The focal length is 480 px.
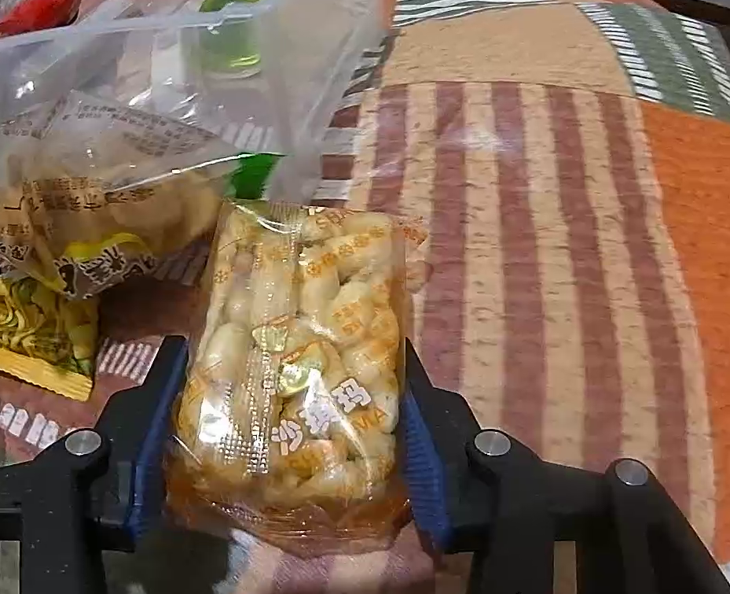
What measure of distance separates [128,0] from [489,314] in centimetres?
28.3

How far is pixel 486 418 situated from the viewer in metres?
0.122

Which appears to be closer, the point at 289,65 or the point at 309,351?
the point at 309,351

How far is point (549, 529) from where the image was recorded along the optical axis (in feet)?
0.212

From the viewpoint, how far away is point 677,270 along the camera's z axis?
5.75 inches

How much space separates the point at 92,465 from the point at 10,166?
0.082m

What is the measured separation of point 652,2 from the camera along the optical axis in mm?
292

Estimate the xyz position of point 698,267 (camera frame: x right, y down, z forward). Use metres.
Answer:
(0.123, -0.006, 0.147)

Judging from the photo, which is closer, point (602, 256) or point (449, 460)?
point (449, 460)

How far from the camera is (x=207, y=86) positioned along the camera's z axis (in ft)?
0.436

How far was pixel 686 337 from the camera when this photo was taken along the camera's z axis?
0.132 meters

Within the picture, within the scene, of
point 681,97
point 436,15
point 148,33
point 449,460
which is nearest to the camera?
point 449,460

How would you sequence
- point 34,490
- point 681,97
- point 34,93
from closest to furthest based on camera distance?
point 34,490 < point 34,93 < point 681,97

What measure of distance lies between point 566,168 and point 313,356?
0.128m

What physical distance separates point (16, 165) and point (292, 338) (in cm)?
8.4

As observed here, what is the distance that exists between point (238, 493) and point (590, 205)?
0.481 ft

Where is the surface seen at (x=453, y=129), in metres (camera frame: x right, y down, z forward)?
(0.037, -0.065, 0.182)

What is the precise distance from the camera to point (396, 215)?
0.165m

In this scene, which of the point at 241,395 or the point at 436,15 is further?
the point at 436,15

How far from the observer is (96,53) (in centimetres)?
12.7

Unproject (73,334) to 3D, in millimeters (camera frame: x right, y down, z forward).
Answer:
(-86, 14, 127)

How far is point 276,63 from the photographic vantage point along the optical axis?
0.405 ft

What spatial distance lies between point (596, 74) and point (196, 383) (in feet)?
0.671
